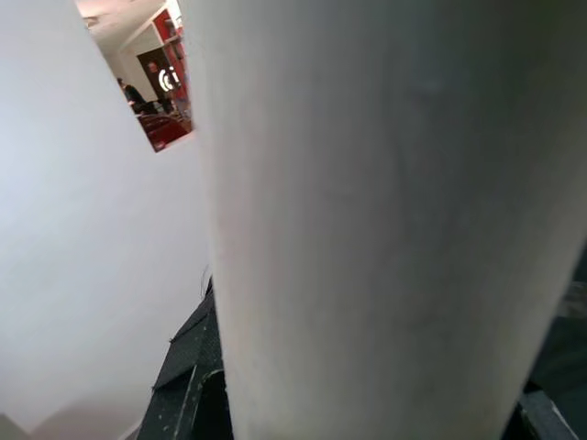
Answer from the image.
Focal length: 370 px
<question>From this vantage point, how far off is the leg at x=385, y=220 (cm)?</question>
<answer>4.9cm or so.</answer>
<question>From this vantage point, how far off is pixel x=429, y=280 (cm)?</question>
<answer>5.1cm or so.</answer>
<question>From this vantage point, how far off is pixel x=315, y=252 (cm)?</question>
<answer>5.2cm or so.</answer>
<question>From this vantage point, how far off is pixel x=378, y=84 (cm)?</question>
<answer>4.5cm or so.</answer>
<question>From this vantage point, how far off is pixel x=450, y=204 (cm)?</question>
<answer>4.8cm or so.</answer>
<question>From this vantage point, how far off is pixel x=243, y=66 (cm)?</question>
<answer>4.8cm or so.</answer>
